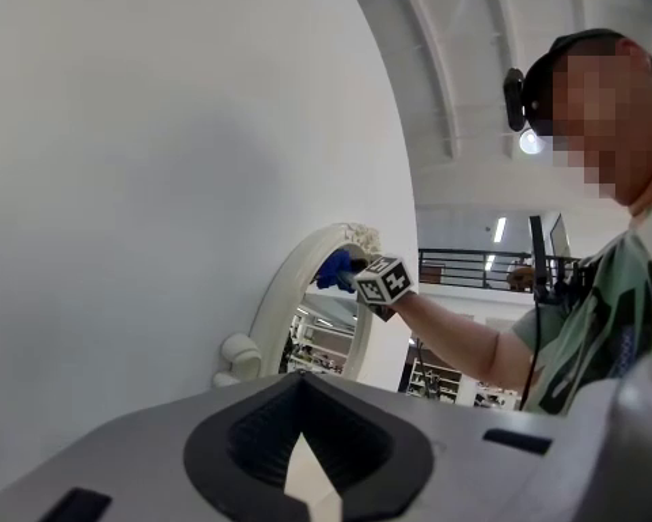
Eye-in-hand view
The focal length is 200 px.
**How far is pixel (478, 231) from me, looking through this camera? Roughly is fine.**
The range from the camera to pixel (478, 231) is 201 inches.

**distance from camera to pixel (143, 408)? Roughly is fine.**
The depth of pixel (143, 408) is 7 inches.

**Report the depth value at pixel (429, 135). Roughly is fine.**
Relative to the camera, pixel (429, 135) sits at a depth of 166 inches.

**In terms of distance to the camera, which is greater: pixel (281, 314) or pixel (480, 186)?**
Comparing pixel (281, 314) with pixel (480, 186), the object at greater depth is pixel (480, 186).

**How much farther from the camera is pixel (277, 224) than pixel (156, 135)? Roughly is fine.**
Relative to the camera, pixel (277, 224) is deeper than pixel (156, 135) by 8 inches.

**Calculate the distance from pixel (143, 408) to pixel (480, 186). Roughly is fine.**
Pixel (480, 186) lies at a distance from pixel (143, 408) of about 249 inches.

